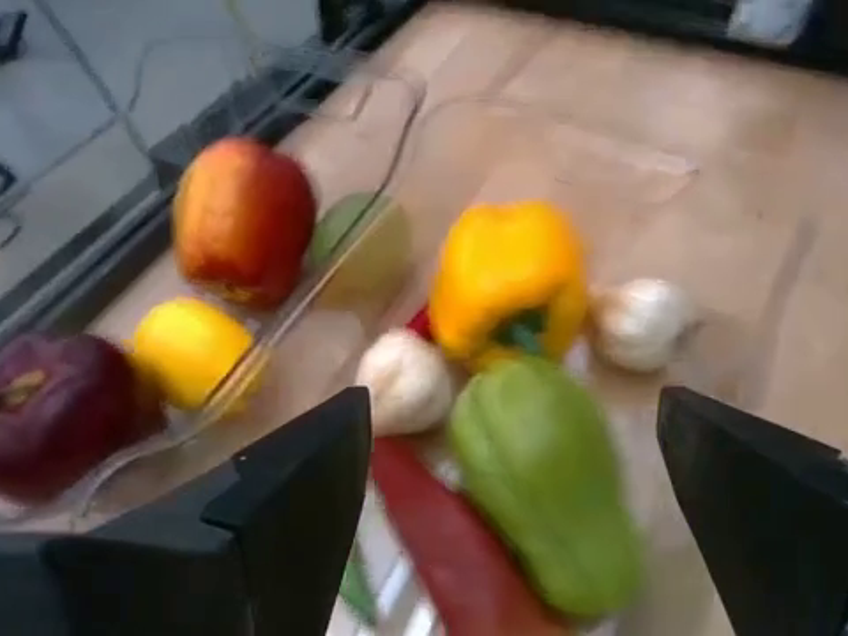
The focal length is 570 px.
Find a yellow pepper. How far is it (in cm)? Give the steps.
Pixel: (506, 274)
Endpoints: (430, 291), (584, 273)
Span in the image = sqrt((584 - 430)**2 + (291 - 273)**2) = 155 px
Physical span ~ 7.3 cm
Distance = focal length * physical span / span in the image = 570 * 7.3 / 155 = 26.8 cm
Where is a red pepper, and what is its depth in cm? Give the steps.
Pixel: (444, 541)
Endpoints: (419, 580), (487, 526)
Span in the image = sqrt((487 - 419)**2 + (580 - 526)**2) = 87 px
Physical span ~ 3.2 cm
Distance = focal length * physical span / span in the image = 570 * 3.2 / 87 = 21.0 cm
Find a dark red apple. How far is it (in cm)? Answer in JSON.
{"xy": [23, 410], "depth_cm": 20.6}
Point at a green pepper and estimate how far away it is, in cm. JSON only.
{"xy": [546, 481], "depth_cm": 20.9}
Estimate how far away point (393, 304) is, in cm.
33.5
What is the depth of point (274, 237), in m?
0.295
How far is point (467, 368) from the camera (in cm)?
27.3
